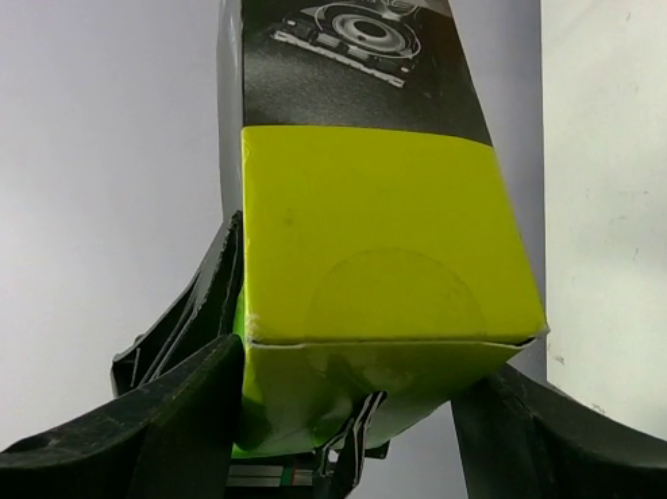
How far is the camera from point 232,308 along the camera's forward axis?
17.5 centimetres

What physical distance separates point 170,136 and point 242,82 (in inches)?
16.77

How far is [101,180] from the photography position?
50.2 centimetres

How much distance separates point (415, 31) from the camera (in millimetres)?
121

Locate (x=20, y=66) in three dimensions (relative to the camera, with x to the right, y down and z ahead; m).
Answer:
(-0.285, -0.167, 0.497)

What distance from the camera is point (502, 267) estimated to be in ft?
0.301

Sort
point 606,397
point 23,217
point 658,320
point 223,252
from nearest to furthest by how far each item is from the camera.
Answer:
point 223,252 < point 658,320 < point 606,397 < point 23,217

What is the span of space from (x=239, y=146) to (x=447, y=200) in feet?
0.131

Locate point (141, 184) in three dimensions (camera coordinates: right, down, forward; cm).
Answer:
(-17.9, -6.1, 50.3)

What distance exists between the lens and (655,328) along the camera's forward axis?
32.0 cm

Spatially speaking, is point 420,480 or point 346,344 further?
point 420,480

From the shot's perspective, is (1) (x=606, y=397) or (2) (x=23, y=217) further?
(2) (x=23, y=217)

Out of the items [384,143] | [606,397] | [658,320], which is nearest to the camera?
[384,143]

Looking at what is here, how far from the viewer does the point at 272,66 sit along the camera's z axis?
109mm

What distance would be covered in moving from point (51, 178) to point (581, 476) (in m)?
0.534

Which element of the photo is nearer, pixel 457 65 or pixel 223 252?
pixel 457 65

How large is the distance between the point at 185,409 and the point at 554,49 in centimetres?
45.2

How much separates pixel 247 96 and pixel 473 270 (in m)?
0.053

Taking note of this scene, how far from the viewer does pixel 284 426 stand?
0.116m

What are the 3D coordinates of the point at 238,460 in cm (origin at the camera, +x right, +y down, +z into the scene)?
(-3.2, 7.2, 17.7)

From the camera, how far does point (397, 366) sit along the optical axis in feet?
0.293

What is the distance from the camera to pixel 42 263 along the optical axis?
0.502m

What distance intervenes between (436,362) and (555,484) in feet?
0.087
